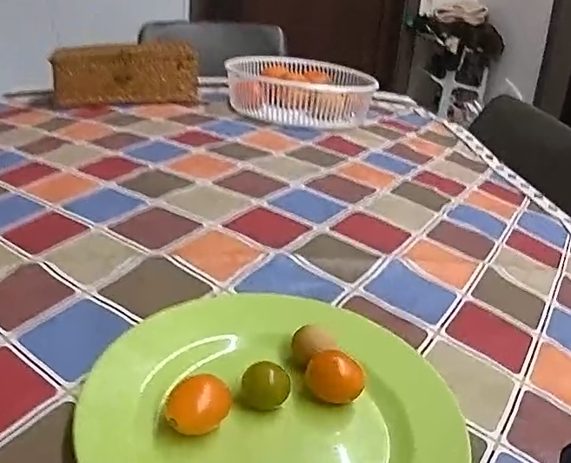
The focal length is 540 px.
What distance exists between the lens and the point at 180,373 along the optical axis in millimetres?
309

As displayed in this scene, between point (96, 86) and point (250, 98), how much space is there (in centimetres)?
26.4

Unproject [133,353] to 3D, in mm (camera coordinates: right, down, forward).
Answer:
(-92, 72, 306)

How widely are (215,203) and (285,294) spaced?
0.17m

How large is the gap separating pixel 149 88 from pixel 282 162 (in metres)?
0.35

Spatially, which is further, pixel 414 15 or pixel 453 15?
pixel 414 15

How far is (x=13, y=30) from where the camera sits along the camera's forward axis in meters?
1.67

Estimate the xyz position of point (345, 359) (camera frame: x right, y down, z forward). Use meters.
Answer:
(0.036, 0.074, 0.310)

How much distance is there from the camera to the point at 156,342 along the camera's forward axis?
0.32 m

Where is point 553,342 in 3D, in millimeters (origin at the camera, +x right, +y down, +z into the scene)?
(234, 81, 417)

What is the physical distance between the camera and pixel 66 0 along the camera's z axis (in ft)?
5.53

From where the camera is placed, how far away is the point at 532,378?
368mm

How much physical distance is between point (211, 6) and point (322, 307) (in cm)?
215.1

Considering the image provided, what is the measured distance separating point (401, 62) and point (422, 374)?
223.8 centimetres

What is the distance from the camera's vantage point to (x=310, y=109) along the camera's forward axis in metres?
0.88

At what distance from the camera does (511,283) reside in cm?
49.6

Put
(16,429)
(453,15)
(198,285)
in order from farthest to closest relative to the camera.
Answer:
(453,15), (198,285), (16,429)

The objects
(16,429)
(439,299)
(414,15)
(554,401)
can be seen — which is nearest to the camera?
(16,429)

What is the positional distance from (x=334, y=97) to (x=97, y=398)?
0.70 m

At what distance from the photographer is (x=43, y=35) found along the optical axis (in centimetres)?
171.5

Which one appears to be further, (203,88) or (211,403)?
(203,88)

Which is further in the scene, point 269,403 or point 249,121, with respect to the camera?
point 249,121

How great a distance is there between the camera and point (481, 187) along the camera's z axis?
73.9 cm
